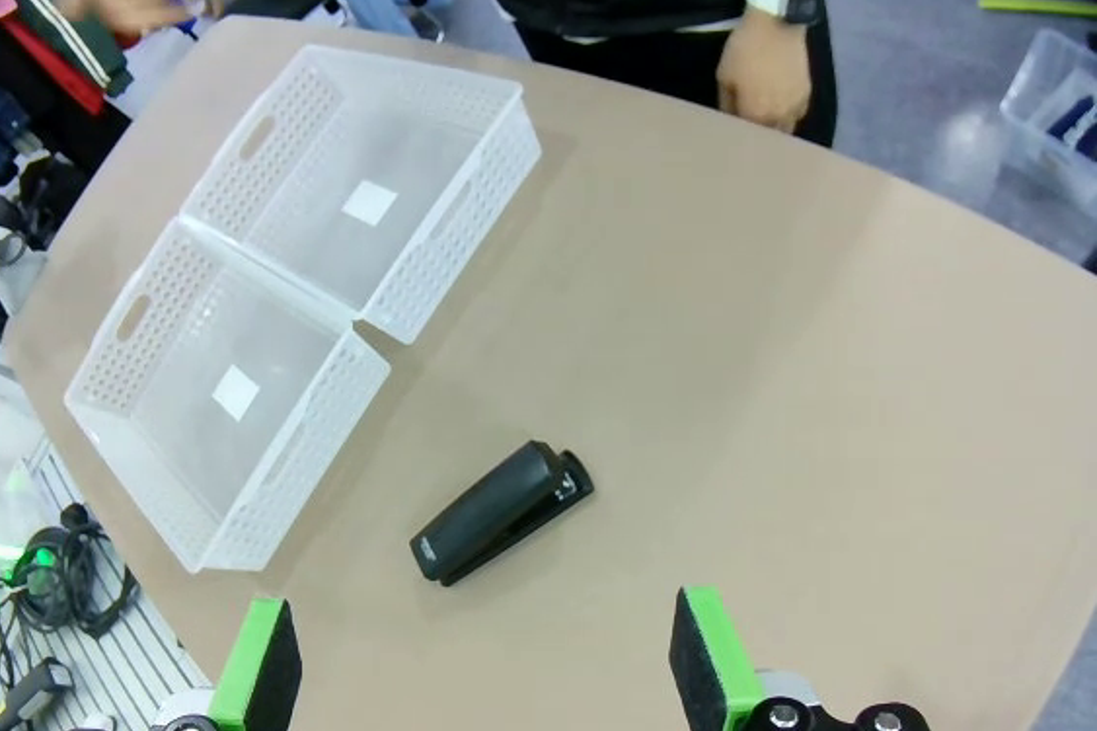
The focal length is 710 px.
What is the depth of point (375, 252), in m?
0.59
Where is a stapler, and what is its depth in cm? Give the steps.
Position in the image: (501, 513)
Endpoints: (417, 563), (576, 457)
Size in the image = √((576 - 417)² + (563 - 457)²) = 191 px
Physical size ≈ 12.1 cm
Depth = focal length · physical size / size in the image = 710 · 12.1 / 191 = 45.0 cm
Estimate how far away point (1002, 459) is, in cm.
33.4
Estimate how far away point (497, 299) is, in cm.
52.3
